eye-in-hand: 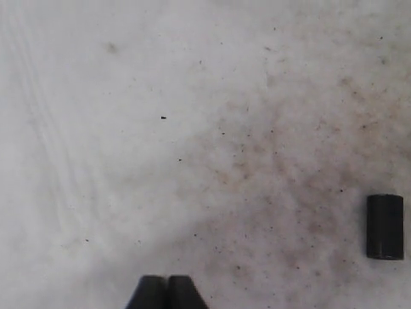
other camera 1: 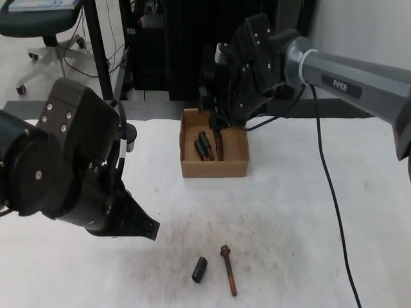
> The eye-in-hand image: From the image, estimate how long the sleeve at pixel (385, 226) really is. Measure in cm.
3.4
